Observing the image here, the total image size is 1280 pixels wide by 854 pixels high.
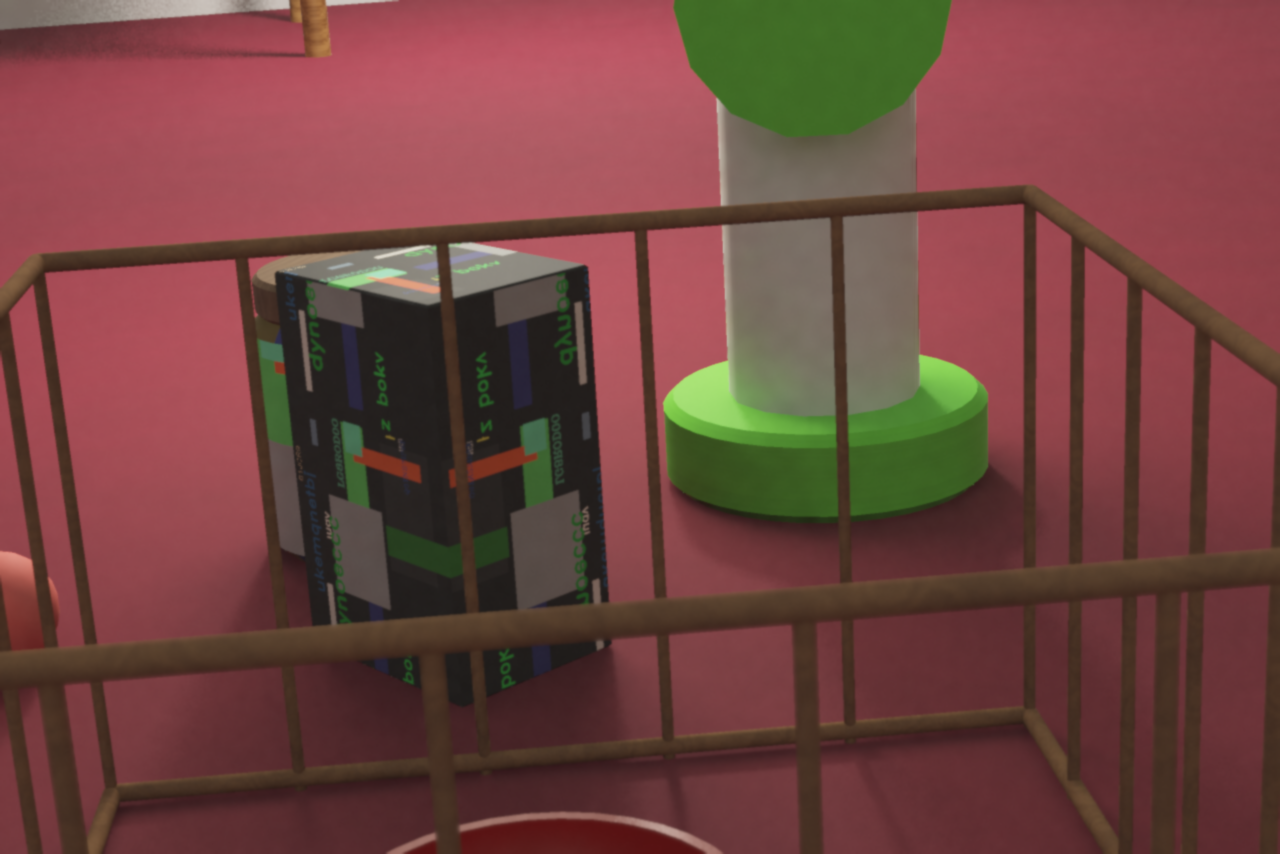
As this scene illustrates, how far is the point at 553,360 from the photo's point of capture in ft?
2.121

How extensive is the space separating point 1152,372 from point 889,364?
0.677ft

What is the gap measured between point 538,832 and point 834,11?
0.349 meters

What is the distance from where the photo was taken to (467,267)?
654mm

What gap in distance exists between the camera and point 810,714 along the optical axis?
0.301 metres

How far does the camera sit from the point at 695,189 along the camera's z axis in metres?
1.431

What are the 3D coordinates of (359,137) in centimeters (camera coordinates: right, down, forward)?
(-23.0, -23.8, 172.4)

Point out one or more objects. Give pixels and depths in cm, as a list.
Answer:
- box (403,446): 63.5 cm

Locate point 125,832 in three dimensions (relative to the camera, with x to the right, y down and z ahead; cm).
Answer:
(-14.2, 11.2, 58.1)

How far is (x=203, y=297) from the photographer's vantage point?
1.200 metres

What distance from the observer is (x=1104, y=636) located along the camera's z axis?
0.673m

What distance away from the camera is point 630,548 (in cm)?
77.3

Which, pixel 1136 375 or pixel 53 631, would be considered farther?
pixel 53 631

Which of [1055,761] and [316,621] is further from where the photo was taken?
[316,621]

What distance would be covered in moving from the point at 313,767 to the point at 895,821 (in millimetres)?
166

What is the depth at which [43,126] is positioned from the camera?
6.167 feet

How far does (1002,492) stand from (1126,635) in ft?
1.005

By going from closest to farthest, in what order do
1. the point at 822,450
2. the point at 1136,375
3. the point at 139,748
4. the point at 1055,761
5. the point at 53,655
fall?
1. the point at 53,655
2. the point at 1136,375
3. the point at 1055,761
4. the point at 139,748
5. the point at 822,450
